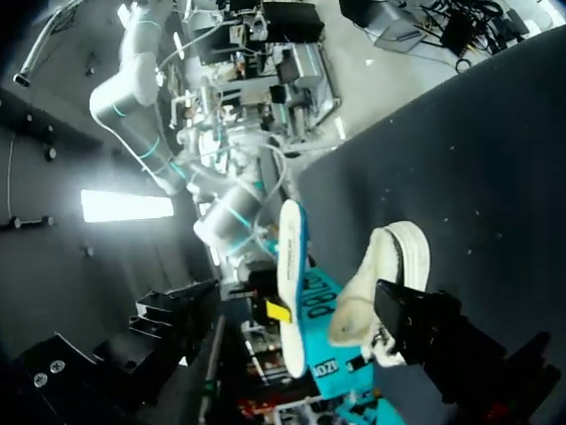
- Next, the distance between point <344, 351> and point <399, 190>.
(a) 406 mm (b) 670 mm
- a
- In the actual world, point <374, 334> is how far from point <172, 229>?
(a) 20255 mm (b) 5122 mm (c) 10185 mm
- b
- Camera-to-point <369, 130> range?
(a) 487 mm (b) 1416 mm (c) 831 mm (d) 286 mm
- d
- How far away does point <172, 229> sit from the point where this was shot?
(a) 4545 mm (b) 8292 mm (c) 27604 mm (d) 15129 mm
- a
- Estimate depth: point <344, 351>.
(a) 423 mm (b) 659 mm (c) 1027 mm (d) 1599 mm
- a
